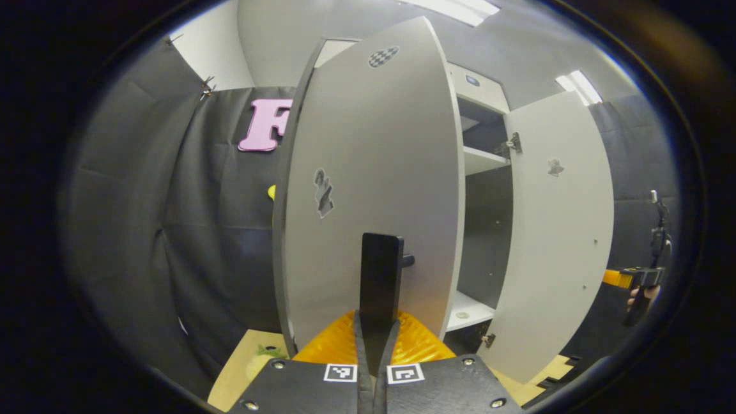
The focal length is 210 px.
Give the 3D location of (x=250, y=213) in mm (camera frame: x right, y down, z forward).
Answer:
(-354, 21, 545)

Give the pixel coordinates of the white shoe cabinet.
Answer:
(483, 161)

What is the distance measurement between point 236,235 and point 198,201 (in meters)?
0.192

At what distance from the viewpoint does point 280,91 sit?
60.4 cm

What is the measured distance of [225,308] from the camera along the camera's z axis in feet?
1.577

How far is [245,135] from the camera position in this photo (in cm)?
55.3

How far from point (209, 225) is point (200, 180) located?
6.69 inches

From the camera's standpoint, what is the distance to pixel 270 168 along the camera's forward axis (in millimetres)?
573

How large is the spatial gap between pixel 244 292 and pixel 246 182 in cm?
39.4

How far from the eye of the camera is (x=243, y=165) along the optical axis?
549 millimetres

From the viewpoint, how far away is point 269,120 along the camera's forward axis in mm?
575

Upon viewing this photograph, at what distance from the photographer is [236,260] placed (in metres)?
0.515

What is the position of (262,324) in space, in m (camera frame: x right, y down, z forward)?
(-0.353, 0.441, 0.505)

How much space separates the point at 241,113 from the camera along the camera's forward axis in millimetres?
554

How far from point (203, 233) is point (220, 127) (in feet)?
1.359
